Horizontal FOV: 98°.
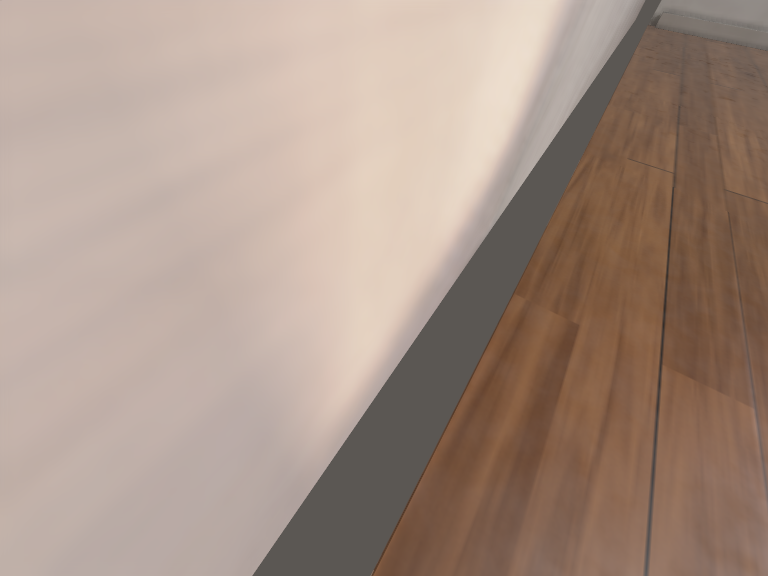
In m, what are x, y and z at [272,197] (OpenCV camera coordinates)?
(-0.038, -0.031, 0.114)

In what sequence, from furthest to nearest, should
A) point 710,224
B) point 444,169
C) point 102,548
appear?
point 710,224, point 444,169, point 102,548

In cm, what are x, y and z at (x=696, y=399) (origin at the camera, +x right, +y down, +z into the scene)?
(47.1, 16.8, 50.6)

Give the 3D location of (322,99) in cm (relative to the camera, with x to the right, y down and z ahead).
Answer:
(-2.1, -6.3, 11.3)

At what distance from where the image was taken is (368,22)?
115mm

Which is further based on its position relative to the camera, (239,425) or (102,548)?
(239,425)

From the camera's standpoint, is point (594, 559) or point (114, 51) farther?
point (594, 559)

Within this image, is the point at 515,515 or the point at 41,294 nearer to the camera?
the point at 41,294

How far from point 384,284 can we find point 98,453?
192 millimetres

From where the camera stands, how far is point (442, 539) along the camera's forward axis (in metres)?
0.367

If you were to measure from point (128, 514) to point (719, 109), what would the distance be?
83.88 inches

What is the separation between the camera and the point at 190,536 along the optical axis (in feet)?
0.586

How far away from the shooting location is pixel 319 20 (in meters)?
0.097

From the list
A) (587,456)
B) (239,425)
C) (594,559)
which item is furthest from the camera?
(587,456)

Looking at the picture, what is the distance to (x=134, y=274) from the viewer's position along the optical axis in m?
0.085

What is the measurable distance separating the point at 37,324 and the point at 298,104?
8.7 centimetres

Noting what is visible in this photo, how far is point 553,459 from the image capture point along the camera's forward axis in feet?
1.417

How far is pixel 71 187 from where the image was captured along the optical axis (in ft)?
0.215

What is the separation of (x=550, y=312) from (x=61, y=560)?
0.630 metres

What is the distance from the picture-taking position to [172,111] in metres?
0.075

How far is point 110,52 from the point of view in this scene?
61 millimetres

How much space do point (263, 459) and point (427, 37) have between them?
25.3 cm
